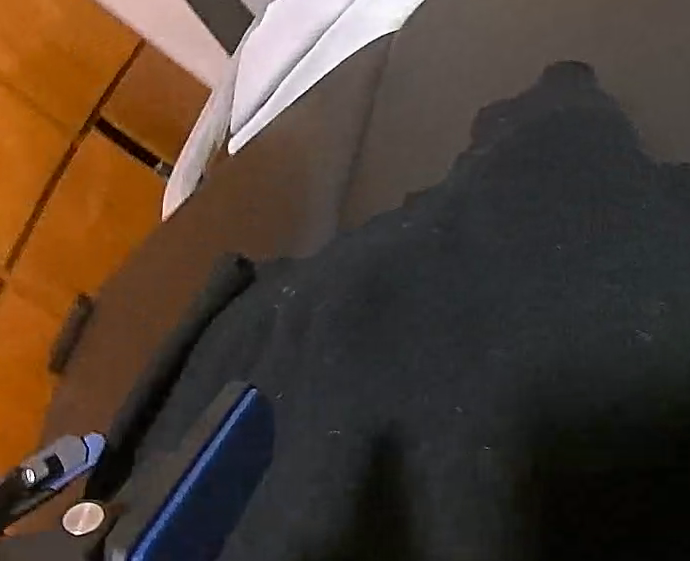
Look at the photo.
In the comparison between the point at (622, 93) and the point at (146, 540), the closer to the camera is the point at (146, 540).
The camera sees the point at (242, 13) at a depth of 1.195 m.
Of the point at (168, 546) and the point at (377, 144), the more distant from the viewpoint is the point at (377, 144).
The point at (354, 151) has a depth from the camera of 0.392 m.
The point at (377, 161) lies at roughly 0.361 m from the camera.
